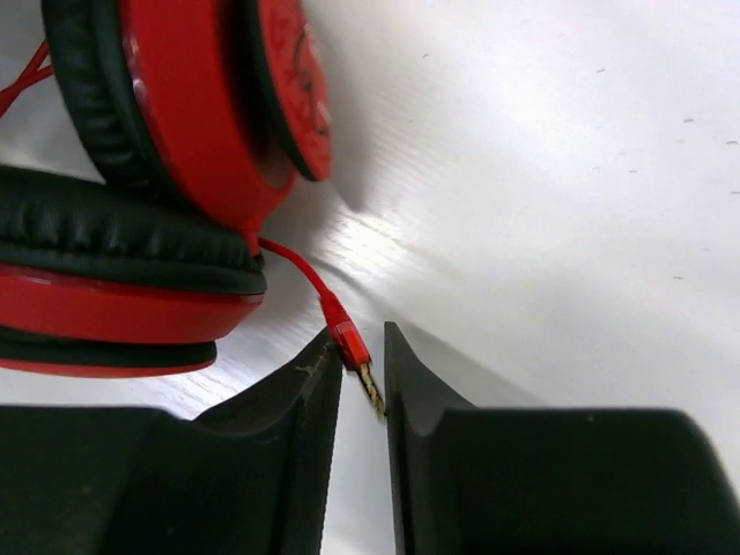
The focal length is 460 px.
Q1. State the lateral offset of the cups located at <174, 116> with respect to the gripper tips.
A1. From here, 40 millimeters left.

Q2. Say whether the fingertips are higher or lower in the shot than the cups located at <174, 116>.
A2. The fingertips are lower in the shot.

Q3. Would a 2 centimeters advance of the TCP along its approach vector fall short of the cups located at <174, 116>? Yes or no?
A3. no

